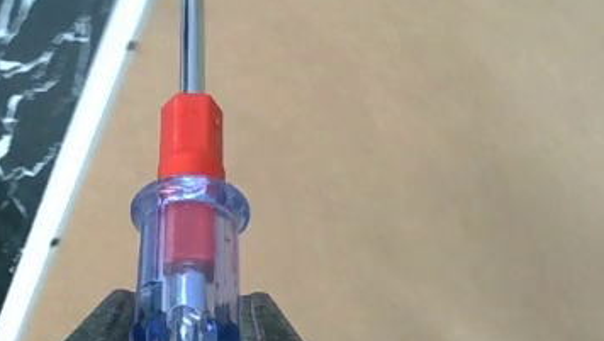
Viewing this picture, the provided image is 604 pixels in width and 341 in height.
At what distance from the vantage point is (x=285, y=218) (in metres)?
0.30

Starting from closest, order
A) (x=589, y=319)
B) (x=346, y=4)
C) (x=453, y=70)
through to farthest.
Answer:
1. (x=589, y=319)
2. (x=453, y=70)
3. (x=346, y=4)

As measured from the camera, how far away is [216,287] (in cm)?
12.9

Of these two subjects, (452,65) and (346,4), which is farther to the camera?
(346,4)

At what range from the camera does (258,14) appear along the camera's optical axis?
12.53 inches

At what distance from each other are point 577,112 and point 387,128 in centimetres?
6.6

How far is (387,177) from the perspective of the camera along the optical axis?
28.3 cm

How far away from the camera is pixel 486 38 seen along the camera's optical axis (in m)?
0.27

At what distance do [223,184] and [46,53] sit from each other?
0.28m

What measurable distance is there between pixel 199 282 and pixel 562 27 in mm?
182

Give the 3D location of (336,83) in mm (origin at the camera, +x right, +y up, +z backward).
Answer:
(13, 34, -297)

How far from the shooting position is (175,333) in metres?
0.12

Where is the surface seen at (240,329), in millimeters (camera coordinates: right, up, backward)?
(-11, -27, -124)

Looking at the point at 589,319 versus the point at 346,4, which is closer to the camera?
the point at 589,319

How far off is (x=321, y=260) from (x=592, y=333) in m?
0.10

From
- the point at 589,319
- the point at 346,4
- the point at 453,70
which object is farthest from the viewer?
the point at 346,4

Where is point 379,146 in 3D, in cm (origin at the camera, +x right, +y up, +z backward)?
(2.8, 0.9, -28.6)

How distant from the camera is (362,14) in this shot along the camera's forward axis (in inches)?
11.63

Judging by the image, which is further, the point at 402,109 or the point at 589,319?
the point at 402,109

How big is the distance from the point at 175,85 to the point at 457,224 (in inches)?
5.68

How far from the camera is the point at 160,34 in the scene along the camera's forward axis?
34.4 cm

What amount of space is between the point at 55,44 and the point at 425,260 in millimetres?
234

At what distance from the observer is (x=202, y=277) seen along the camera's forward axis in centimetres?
12.8
